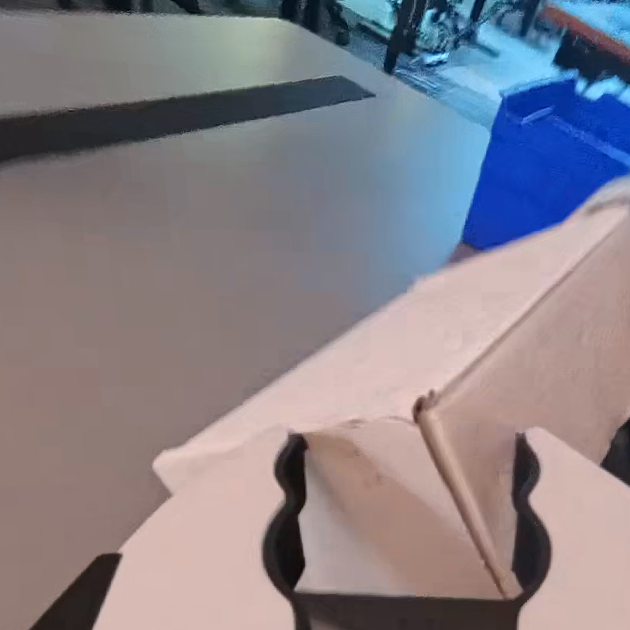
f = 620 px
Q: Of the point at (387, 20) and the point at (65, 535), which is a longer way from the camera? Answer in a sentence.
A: My answer is the point at (387, 20).
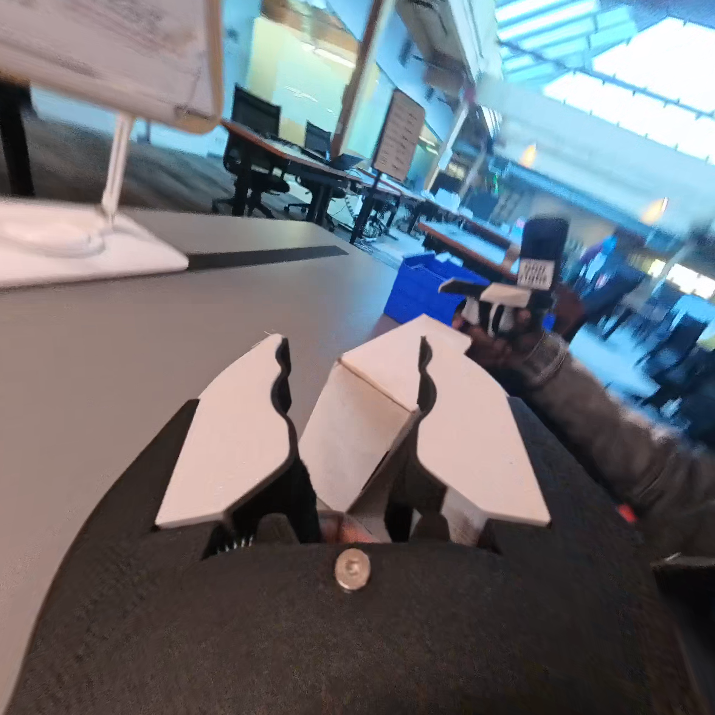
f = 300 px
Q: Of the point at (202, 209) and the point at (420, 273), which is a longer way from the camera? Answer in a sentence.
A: My answer is the point at (202, 209).
